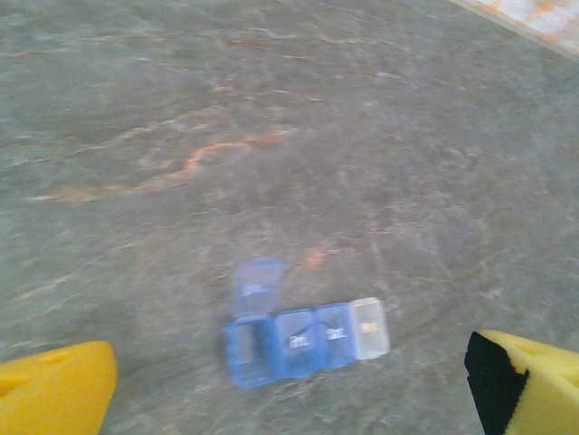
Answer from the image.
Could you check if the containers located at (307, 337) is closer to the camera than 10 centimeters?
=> no
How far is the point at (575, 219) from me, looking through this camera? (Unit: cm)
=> about 45.2 centimeters
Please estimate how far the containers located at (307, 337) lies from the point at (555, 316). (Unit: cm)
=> about 32.0 centimeters
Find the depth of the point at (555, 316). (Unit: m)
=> about 0.382 meters
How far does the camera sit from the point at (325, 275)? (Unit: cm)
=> about 27.1 centimeters
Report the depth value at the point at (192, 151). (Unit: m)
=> about 0.250 meters
